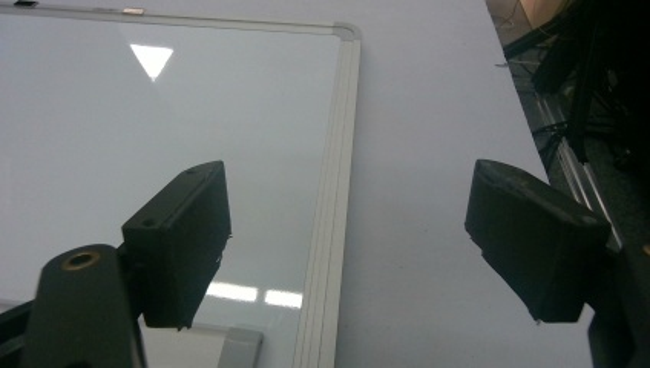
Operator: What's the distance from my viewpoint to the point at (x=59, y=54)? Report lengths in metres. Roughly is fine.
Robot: 0.27 metres
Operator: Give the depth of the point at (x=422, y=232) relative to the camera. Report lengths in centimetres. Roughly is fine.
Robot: 19 centimetres
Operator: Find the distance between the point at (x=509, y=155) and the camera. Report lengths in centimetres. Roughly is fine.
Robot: 22 centimetres
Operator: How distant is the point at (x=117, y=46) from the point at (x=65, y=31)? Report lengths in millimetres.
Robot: 53 millimetres
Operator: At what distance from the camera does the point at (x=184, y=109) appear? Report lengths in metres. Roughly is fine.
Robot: 0.24 metres
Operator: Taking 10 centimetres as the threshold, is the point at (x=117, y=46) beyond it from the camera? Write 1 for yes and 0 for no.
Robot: 1
